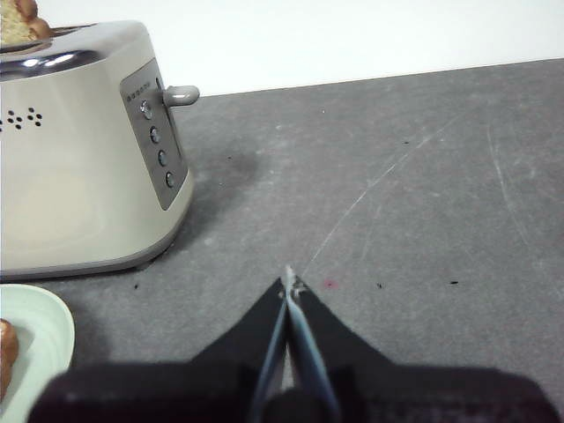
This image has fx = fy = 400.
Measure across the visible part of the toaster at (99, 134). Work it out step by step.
Physical size ≈ 20.0 cm
Edge pixels: (99, 23), (99, 271)
Size in the image = 271 - 23 = 248 px
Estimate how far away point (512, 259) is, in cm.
29.6
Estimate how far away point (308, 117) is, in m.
0.595
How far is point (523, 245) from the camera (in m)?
0.306
